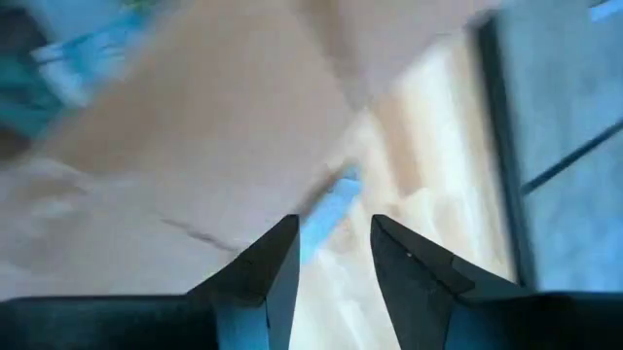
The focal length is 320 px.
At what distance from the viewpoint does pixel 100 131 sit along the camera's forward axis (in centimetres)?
20.7

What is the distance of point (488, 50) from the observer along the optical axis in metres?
0.314

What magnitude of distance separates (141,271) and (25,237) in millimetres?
74

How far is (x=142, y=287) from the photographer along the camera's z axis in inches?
9.36

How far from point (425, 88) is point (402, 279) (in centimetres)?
25.7

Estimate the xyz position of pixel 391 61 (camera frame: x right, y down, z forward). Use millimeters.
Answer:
(74, -100, 276)

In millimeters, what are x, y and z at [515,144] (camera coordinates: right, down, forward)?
(236, -35, 356)

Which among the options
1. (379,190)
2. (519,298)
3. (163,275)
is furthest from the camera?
(379,190)

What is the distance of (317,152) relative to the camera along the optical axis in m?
0.268

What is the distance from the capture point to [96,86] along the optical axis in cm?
20.0

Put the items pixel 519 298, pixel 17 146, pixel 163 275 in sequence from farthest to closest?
pixel 163 275 → pixel 17 146 → pixel 519 298

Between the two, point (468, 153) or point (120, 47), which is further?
point (468, 153)

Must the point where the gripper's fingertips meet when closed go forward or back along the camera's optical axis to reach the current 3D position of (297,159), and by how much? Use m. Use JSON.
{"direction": "forward", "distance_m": 0.154}

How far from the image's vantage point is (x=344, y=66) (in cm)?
26.1

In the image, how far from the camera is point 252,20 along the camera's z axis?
0.744 ft

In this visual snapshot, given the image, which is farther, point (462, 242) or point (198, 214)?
point (462, 242)

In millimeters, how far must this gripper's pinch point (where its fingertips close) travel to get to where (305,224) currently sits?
172

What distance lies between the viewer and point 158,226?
233mm

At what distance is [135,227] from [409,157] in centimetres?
24.3

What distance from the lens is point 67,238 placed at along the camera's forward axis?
212 mm

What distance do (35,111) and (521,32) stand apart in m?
0.424

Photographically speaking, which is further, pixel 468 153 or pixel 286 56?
pixel 468 153

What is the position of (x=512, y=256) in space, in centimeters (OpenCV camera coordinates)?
(26.3, 10.4, 40.1)

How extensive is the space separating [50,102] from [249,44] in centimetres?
13.2

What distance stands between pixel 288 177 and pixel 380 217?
0.166m

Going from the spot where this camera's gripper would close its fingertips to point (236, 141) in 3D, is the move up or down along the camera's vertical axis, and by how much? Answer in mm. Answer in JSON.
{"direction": "up", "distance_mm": 44}

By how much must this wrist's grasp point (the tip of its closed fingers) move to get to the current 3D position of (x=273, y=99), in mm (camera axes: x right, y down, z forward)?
(-37, -77, 136)
